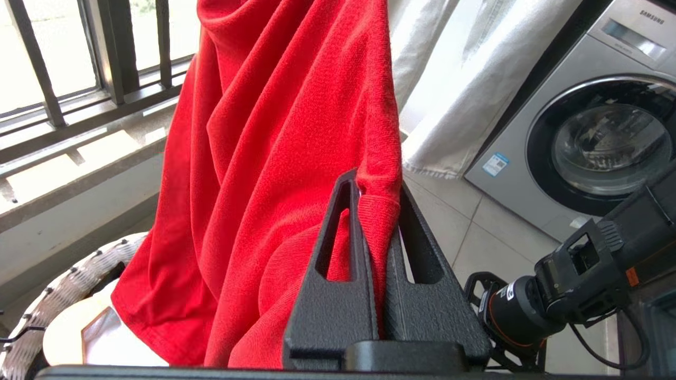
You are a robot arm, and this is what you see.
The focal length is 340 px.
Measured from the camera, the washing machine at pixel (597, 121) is 110.1 centimetres away.
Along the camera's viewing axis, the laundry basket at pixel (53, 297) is 49.0 centimetres out.
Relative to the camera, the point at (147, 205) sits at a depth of 88.2 centimetres.
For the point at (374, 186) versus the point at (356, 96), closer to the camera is the point at (374, 186).
